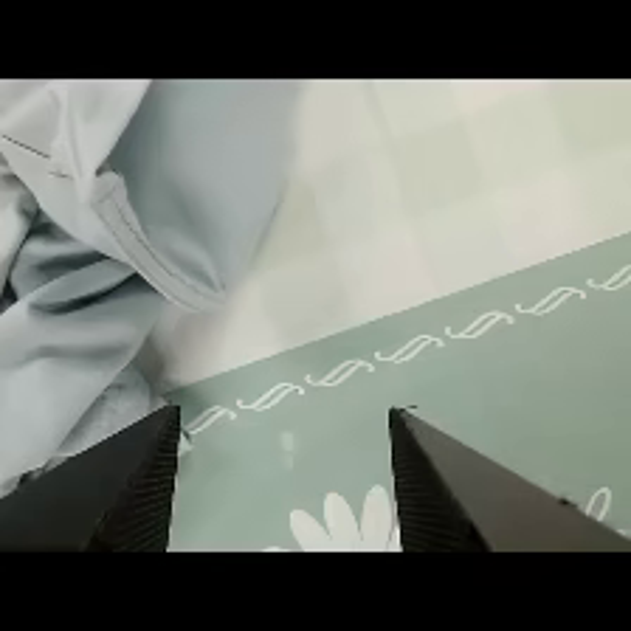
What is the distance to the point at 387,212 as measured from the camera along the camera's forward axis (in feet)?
1.064

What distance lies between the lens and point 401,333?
1.071 feet

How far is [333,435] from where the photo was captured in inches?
12.91

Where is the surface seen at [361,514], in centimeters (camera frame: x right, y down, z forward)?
(3.3, 9.1, 32.8)

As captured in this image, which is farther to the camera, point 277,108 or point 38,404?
point 277,108

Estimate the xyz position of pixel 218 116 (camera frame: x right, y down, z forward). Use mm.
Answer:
(-36, -101, 326)

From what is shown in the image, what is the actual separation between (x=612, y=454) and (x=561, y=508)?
27.4 cm

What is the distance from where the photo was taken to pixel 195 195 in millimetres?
328

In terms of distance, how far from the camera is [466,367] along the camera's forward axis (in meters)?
0.326

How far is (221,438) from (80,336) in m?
0.092

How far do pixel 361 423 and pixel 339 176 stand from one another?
120 mm

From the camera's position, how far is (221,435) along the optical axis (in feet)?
1.082

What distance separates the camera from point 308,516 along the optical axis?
1.078ft

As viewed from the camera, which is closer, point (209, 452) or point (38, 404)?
point (38, 404)

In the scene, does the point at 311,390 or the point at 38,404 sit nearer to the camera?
the point at 38,404

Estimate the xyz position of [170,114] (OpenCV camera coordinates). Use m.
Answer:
(-0.060, -0.103, 0.327)

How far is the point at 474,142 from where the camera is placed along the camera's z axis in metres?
0.322

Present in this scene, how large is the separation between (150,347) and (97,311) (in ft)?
0.185

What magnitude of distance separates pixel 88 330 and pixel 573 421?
22.7 centimetres

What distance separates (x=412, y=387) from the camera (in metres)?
0.326

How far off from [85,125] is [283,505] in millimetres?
197
